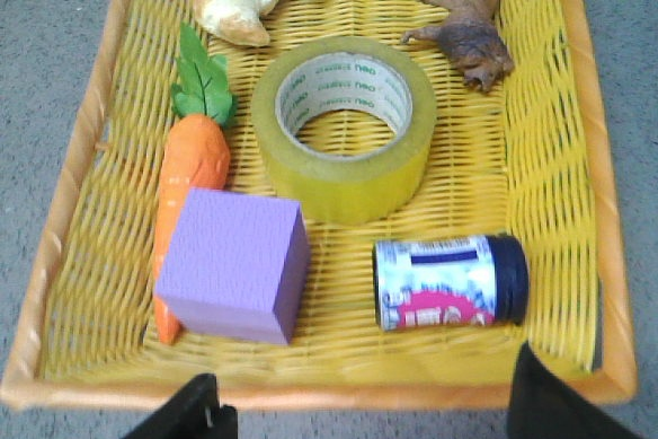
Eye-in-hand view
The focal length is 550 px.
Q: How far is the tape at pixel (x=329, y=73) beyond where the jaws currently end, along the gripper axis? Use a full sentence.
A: The remaining forward travel before the fingers are even with the tape at pixel (x=329, y=73) is 28.0 cm.
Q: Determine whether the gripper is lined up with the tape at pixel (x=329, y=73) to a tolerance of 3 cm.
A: No.
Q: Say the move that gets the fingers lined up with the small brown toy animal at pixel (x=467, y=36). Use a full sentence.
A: The horizontal and vertical correction to target the small brown toy animal at pixel (x=467, y=36) is 6.8 cm right and 7.8 cm up.
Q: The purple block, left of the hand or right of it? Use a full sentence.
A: In the photo, the purple block is found to the left of the gripper.
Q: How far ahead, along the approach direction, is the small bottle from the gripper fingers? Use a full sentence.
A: Counting only the direction the gripper points, the small bottle is ahead of the jaw tips by 16.2 cm.
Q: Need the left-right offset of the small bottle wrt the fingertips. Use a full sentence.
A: The left-right offset of the small bottle with respect to the end effector is 5.3 cm right.
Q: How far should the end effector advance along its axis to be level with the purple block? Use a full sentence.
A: For the fingertips to be even with the purple block, the arm must advance 15.1 cm.
